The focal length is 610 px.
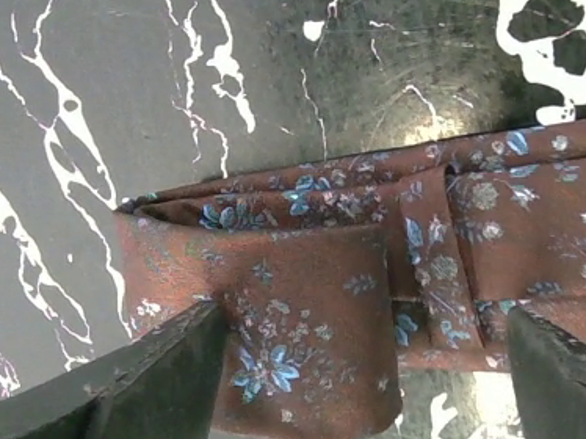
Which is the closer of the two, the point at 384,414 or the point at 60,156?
the point at 384,414

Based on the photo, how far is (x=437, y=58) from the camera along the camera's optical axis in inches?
6.12

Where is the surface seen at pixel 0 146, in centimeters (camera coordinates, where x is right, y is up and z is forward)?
(-10.8, 2.7, 24.5)

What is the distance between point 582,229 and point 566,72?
38 mm

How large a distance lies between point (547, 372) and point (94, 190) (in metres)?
0.17

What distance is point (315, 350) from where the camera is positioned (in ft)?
0.44

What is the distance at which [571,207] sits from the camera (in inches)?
5.37

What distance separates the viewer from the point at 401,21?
0.16m

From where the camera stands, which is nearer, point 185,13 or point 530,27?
point 530,27

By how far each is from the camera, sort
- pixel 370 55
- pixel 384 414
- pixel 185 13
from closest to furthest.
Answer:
pixel 384 414 → pixel 370 55 → pixel 185 13

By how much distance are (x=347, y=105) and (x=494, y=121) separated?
0.136 ft

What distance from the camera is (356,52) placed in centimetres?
16.6

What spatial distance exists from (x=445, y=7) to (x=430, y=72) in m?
0.02

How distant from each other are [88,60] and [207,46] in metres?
0.05

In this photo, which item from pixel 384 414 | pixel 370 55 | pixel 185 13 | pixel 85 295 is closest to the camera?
pixel 384 414

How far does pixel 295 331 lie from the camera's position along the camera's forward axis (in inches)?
5.35

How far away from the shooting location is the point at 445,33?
0.15 m

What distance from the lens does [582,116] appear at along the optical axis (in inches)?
5.55

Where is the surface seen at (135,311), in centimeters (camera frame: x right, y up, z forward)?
(-4.0, -2.4, 16.3)

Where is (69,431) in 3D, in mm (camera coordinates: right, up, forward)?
(-27, -26, 78)

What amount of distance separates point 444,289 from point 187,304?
0.06 m

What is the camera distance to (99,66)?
0.695 ft
